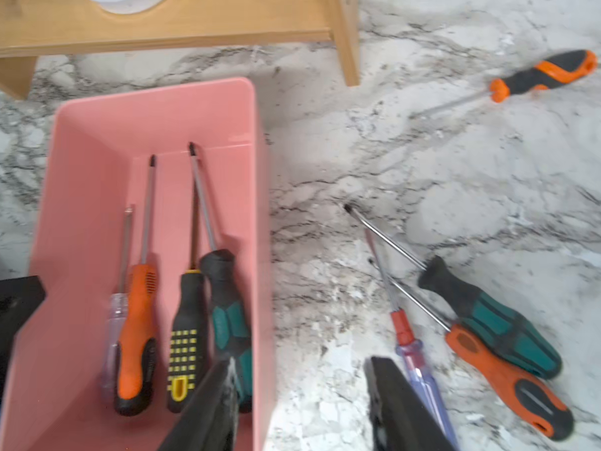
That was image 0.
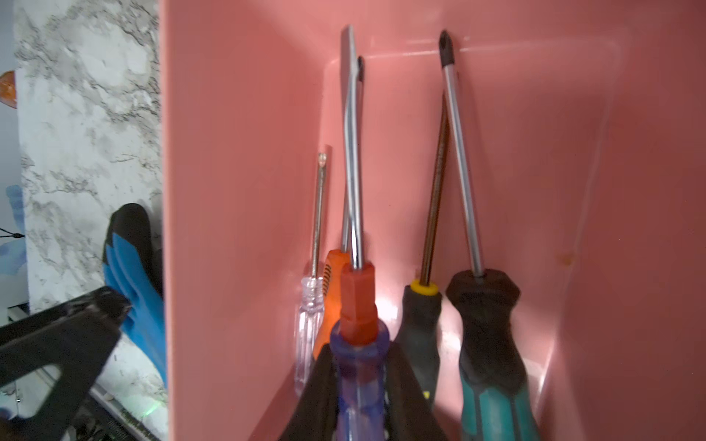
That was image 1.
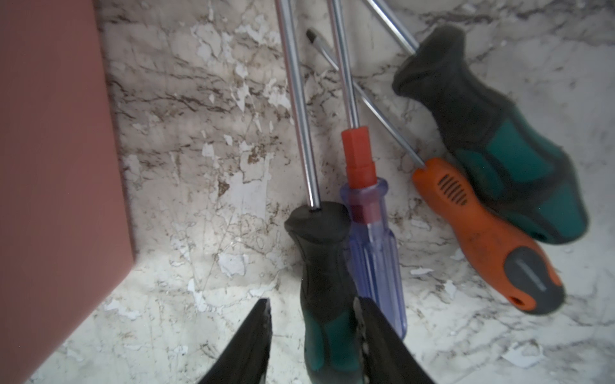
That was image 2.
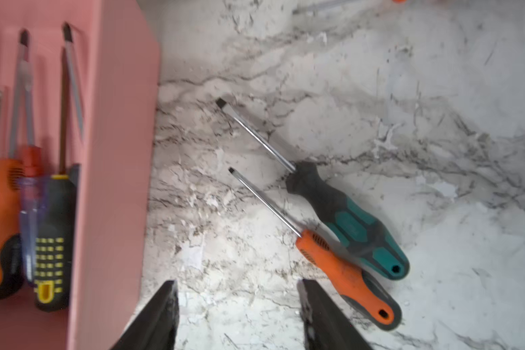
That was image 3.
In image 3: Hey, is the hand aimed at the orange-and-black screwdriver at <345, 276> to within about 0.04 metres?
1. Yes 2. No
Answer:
2
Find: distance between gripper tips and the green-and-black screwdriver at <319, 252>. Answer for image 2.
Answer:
0.030 metres
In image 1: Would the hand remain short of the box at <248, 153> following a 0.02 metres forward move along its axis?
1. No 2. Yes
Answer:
2
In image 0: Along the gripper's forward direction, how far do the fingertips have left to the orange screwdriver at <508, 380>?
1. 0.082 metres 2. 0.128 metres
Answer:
1
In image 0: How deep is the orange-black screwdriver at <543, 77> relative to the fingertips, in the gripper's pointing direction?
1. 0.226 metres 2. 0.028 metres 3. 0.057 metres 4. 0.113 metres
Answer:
1
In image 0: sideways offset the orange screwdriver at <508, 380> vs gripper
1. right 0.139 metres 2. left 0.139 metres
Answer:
1
